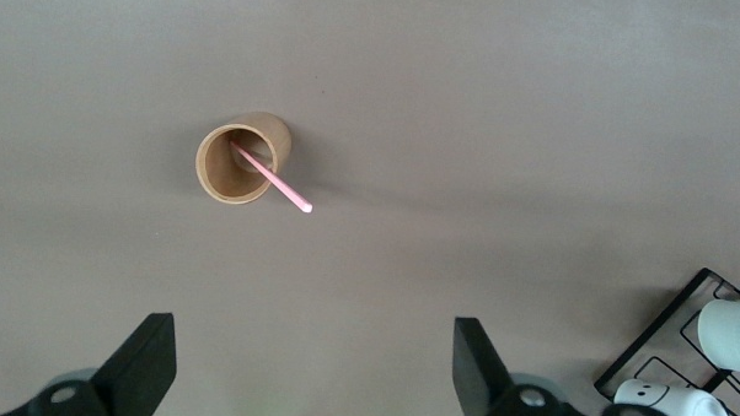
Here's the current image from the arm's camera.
Would a move to the left bring the gripper in line with the tan cup?
=> yes
How much does the wrist need to advance for the fingertips to be even with the tan cup? Give it in inches. Number only.
=> 14.6
